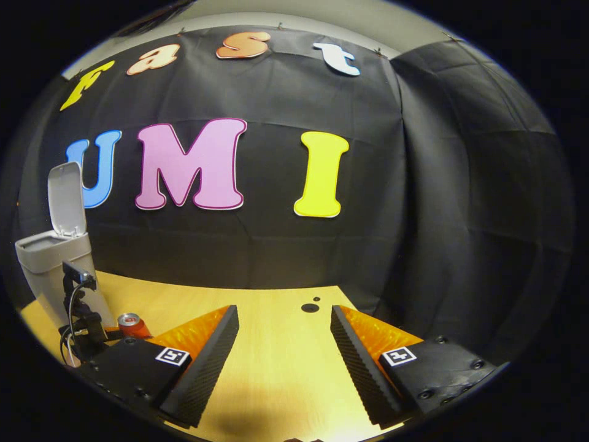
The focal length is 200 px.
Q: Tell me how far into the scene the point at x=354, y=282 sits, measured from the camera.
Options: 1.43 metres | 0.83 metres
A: 0.83 metres
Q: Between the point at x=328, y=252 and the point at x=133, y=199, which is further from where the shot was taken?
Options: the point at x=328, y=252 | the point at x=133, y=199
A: the point at x=328, y=252
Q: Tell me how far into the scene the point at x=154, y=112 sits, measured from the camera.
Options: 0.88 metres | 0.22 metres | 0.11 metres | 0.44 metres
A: 0.44 metres
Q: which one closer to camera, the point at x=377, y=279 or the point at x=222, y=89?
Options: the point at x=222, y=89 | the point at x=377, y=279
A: the point at x=222, y=89
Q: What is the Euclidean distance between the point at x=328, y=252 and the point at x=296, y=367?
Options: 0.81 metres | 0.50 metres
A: 0.50 metres
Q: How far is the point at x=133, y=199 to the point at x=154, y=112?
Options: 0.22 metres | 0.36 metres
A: 0.36 metres
